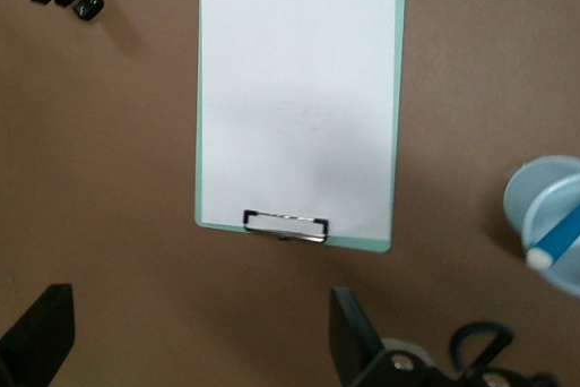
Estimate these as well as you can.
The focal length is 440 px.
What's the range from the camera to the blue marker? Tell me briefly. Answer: 12.2 inches or so.
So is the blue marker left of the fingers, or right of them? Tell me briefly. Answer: My answer: right.
